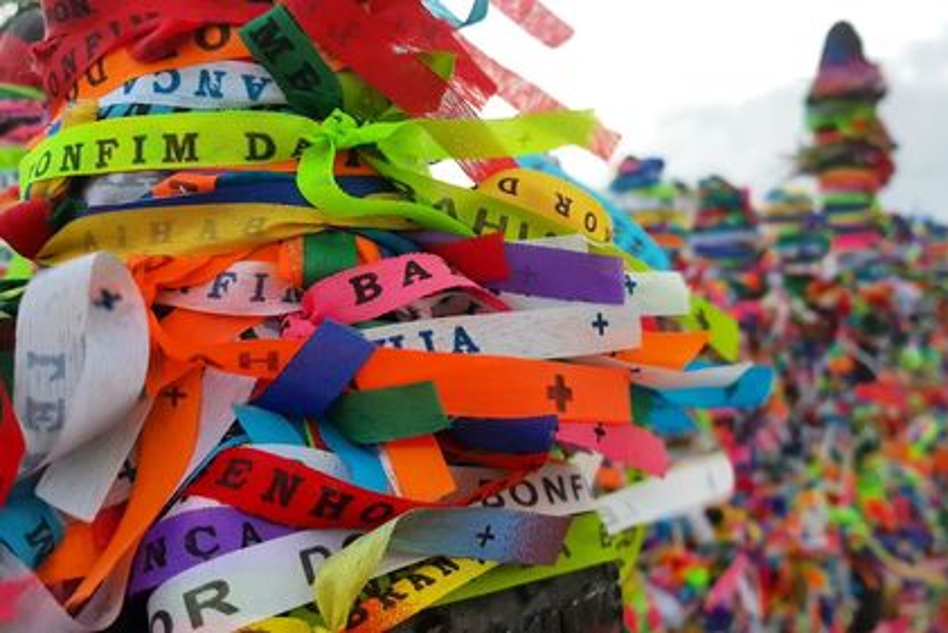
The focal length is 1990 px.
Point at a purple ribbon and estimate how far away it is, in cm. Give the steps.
Location: (564, 275)
Endpoints: (510, 266), (624, 284)
Apparent span = sqrt((624 - 510)^2 + (284 - 266)^2) = 115 px
Actual span ≈ 3.6 cm
Depth = focal length * actual span / apparent span = 1990 * 3.6 / 115 = 62.3 cm
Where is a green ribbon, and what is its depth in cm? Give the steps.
Location: (388, 413)
Endpoints: (329, 417), (442, 411)
Apparent span = sqrt((442 - 329)^2 + (417 - 411)^2) = 113 px
Actual span ≈ 3.1 cm
Depth = focal length * actual span / apparent span = 1990 * 3.1 / 113 = 54.6 cm
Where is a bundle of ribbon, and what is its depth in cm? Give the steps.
Location: (847, 138)
Endpoints: (841, 23), (854, 248)
Apparent span = sqrt((854 - 841)^2 + (248 - 23)^2) = 225 px
Actual span ≈ 20.9 cm
Depth = focal length * actual span / apparent span = 1990 * 20.9 / 225 = 184.8 cm
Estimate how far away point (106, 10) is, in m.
0.59
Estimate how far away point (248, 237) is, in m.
0.57
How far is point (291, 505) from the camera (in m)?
0.53
